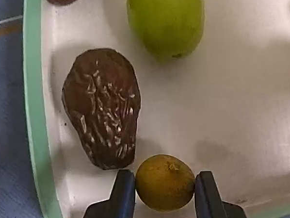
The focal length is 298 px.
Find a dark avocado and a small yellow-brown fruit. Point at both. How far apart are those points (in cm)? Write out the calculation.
Dark avocado: at (103, 108), depth ≈ 12.8 cm
Small yellow-brown fruit: at (165, 181), depth ≈ 11.8 cm
Offset across the image ≈ 4.0 cm
Depth offset = 12.8 − 11.8 = 1.0 cm
Straight-line distance = √(offset across the image² + depth offset²) = √(4.0² + 1.0²) = 4.1 cm
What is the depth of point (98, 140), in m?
0.13
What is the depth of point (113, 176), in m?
0.15
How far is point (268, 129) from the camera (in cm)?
16.1
